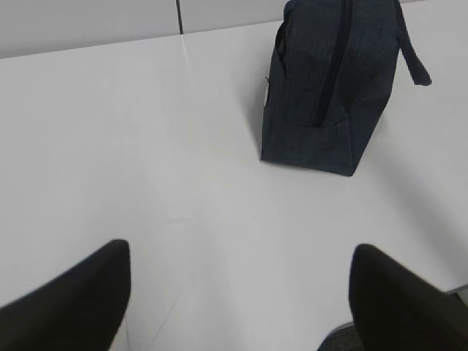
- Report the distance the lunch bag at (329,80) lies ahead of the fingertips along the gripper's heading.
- 26.1 cm.
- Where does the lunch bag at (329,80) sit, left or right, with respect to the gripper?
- Right.
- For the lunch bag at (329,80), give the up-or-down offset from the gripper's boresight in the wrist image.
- 2.5 cm up.
